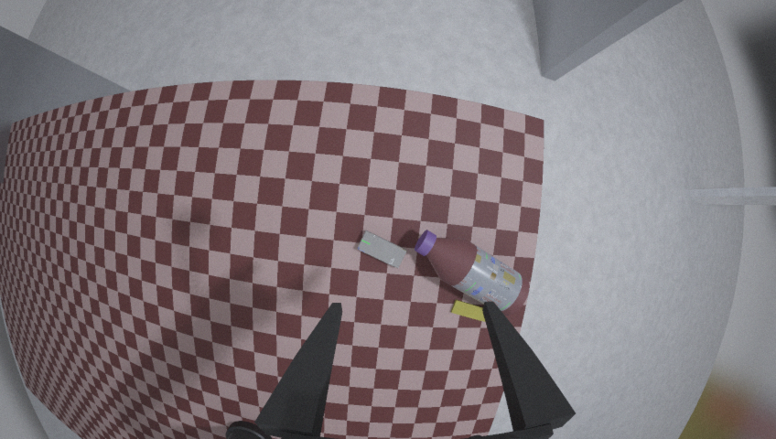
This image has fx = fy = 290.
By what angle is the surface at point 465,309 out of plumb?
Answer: 89 degrees
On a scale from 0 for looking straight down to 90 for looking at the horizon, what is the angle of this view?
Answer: 5 degrees
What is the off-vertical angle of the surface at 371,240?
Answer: 89 degrees
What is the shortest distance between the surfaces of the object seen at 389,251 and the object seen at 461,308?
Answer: 9.7 centimeters
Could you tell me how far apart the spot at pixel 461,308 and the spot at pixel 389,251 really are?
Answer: 13.4 centimeters
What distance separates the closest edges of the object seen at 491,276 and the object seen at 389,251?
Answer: 1.4 centimeters
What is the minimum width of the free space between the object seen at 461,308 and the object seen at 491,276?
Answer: 1.3 centimeters
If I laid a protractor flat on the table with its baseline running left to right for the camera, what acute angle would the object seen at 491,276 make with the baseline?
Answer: 31 degrees
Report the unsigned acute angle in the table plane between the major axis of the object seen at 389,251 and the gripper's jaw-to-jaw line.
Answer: 26 degrees
